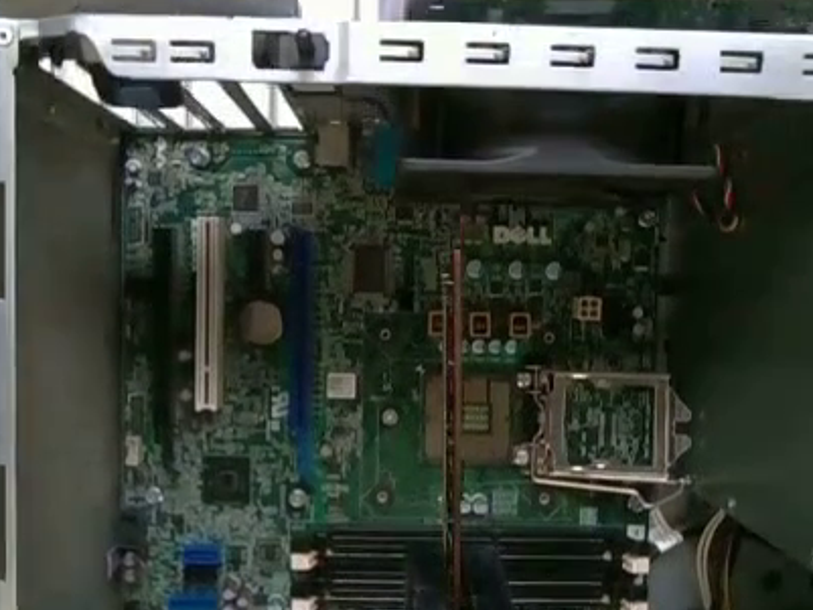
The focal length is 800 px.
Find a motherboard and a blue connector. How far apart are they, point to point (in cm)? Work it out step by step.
Motherboard: at (284, 329), depth ≈ 36.4 cm
Blue connector: at (199, 602), depth ≈ 36.7 cm
Offset across the image ≈ 13.2 cm
Depth offset = 36.7 - 36.4 = 0.3 cm
Distance = √(offset across the image² + depth offset²) = √(13.2² + 0.3²) = 13.2 cm
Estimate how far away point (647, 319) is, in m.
0.366
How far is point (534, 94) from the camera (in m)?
0.219
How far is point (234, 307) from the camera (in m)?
0.362
